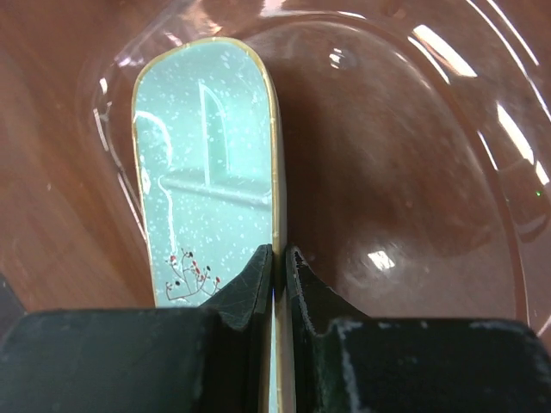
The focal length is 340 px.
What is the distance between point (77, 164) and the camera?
10.94 inches

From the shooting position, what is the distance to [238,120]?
0.184 meters

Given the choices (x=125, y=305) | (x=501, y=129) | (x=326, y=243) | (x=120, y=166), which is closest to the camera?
(x=501, y=129)

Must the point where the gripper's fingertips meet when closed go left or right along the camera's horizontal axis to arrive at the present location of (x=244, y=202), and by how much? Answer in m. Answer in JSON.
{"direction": "left", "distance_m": 0.020}

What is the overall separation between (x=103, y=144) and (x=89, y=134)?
0.016 meters

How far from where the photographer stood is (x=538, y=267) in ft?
0.528

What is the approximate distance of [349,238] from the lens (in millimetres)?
197

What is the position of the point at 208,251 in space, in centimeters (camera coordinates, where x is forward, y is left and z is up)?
(21.5, 4.7, -2.5)

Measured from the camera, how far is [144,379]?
0.098 ft

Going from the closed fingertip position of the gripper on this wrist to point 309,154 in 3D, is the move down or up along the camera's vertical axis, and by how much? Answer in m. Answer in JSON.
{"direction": "up", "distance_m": 0.051}

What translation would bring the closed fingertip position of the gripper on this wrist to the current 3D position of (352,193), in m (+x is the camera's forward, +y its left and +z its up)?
(0.040, -0.041, 0.028)

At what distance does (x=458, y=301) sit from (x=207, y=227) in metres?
0.149

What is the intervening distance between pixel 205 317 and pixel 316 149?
16.5 centimetres

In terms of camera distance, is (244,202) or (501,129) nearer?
(501,129)

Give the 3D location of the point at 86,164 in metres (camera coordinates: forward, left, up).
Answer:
(0.273, 0.160, 0.038)

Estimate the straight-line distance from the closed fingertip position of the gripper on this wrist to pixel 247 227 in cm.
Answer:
5.0

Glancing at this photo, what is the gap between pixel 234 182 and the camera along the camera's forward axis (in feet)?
0.634

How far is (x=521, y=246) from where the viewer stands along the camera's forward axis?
0.531 feet

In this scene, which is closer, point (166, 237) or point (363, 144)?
point (363, 144)

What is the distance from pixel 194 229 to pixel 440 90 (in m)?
0.159

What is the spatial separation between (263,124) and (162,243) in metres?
0.110

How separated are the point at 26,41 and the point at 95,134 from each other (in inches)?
3.71

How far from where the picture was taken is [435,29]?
154mm

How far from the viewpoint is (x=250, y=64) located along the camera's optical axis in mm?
162

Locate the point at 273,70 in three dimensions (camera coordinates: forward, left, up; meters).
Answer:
(0.189, 0.005, 0.079)

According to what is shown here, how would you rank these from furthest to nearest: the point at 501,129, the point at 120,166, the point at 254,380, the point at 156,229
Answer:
the point at 120,166
the point at 156,229
the point at 501,129
the point at 254,380

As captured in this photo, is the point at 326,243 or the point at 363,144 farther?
the point at 326,243
